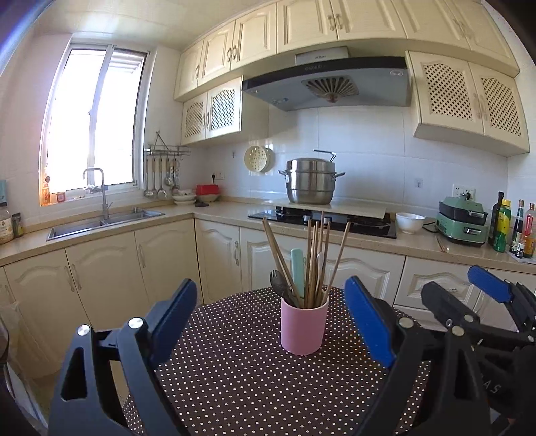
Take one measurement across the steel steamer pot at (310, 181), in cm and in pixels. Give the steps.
True size: about 33.7 cm
Opposite edges: (285, 187), (344, 174)
Size in pixels = sqrt((344 - 285)^2 + (187 - 174)^2) = 60 px
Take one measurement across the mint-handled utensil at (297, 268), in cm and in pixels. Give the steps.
True size: about 8.7 cm
Opposite edges: (297, 247), (299, 294)
Size in pixels = sqrt((299 - 297)^2 + (294 - 247)^2) = 47 px
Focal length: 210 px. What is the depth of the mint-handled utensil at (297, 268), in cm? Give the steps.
Distance from the camera = focal length * true size / size in pixels = 210 * 8.7 / 47 = 38.9 cm
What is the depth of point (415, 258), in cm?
62.2
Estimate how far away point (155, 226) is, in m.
1.072
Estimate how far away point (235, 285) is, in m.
1.205
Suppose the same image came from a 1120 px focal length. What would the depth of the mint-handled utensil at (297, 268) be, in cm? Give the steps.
Distance from the camera = focal length * true size / size in pixels = 1120 * 8.7 / 47 = 207.3 cm
